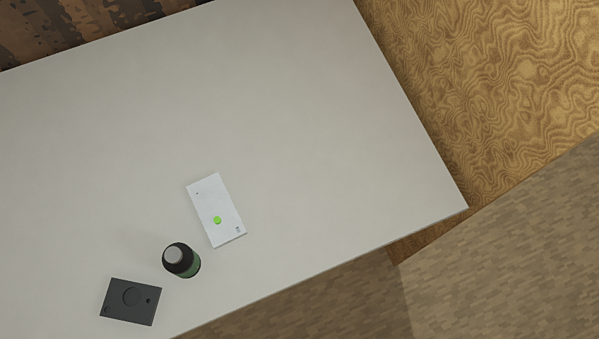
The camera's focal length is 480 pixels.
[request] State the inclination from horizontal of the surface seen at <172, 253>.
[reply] 0 deg
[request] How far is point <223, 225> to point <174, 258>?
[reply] 6 in
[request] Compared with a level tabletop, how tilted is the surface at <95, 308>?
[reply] 0 deg
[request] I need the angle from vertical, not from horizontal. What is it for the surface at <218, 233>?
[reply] 90 deg
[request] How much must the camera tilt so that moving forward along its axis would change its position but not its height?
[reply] 71 deg
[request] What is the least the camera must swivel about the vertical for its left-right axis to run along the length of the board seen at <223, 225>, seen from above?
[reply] 63 deg
